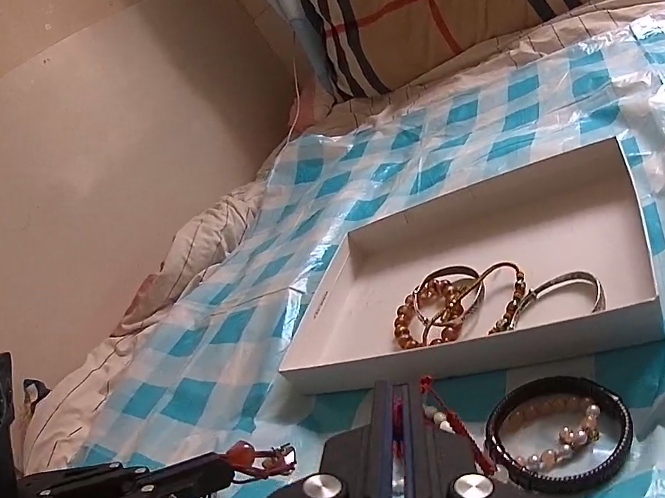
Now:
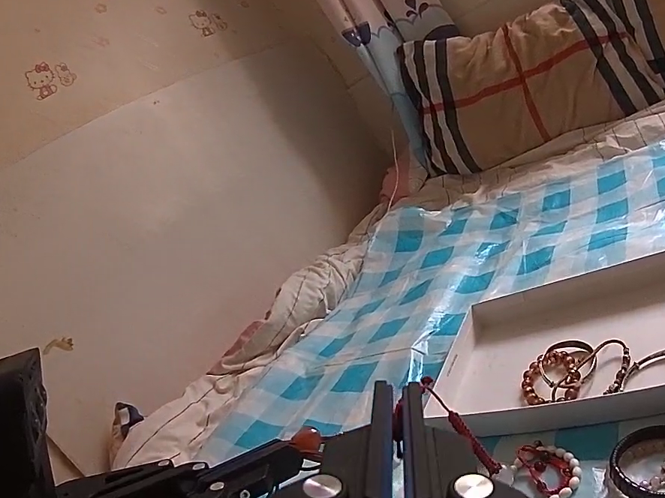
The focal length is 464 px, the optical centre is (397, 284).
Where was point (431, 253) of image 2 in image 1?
[328, 180]
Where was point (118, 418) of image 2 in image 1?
[28, 395]
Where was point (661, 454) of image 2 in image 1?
[561, 415]
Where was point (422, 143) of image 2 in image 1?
[326, 68]
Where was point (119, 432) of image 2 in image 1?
[29, 410]
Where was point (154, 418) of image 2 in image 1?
[57, 391]
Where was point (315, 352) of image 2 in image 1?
[206, 301]
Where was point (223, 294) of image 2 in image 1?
[124, 250]
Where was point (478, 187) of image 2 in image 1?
[384, 108]
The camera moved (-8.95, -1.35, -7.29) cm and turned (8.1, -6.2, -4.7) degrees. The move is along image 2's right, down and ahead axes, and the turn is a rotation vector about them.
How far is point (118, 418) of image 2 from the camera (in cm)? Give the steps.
Match in image 1: (28, 395)
Lens distortion: too large to triangulate
Estimated depth: about 71.4 cm
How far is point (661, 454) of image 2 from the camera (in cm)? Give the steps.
Match in image 1: (561, 415)
Lens distortion: too large to triangulate
Estimated depth: about 28.6 cm
